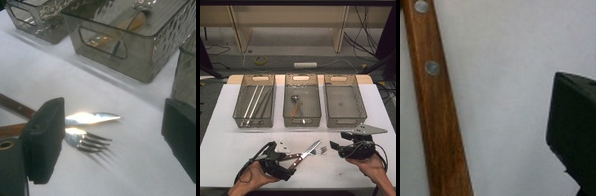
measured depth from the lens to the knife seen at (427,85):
135 mm
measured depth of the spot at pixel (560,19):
175 mm
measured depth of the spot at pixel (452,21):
156 mm
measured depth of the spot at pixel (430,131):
133 mm
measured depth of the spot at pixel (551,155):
157 mm
